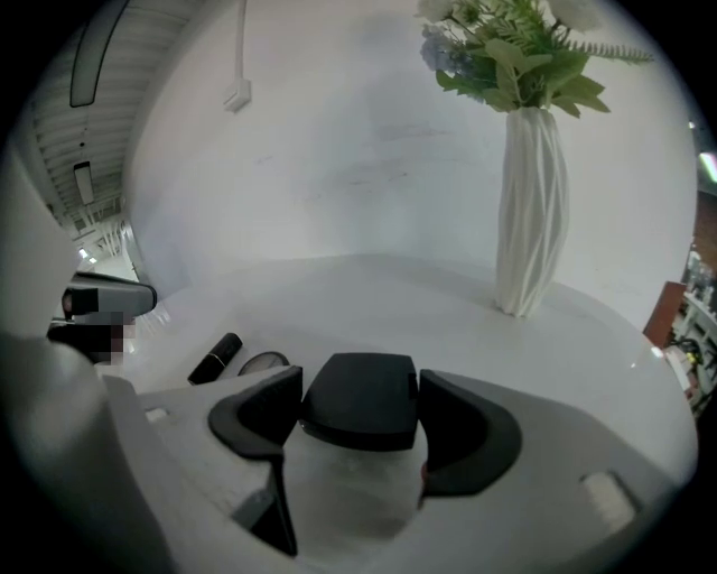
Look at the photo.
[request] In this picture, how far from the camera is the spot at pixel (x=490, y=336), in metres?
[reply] 0.139 metres
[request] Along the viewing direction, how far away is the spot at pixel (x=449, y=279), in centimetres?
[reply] 25.2 centimetres
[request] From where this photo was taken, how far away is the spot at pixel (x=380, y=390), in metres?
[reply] 0.095 metres
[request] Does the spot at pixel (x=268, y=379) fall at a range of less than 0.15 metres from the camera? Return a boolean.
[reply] true
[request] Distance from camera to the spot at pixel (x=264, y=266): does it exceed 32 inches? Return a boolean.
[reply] false
